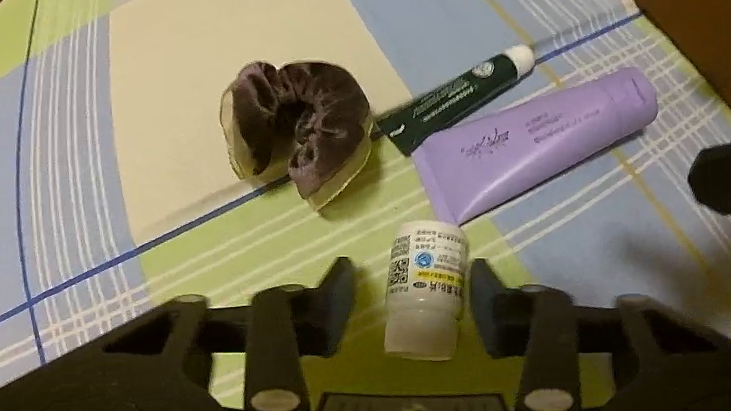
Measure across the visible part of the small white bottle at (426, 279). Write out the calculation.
Physical size ≈ 4.9 cm
Endpoints: (416, 360), (434, 221)
Size in pixels = √((434 - 416)² + (360 - 221)²) = 140 px
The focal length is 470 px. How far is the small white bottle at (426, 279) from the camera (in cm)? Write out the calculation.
Depth = focal length · physical size / size in pixels = 470 · 4.9 / 140 = 16.4 cm
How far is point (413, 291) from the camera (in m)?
0.151
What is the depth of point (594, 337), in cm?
8.8
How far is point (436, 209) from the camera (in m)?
0.191
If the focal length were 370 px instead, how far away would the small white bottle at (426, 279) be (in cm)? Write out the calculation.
Depth = focal length · physical size / size in pixels = 370 · 4.9 / 140 = 13.0 cm
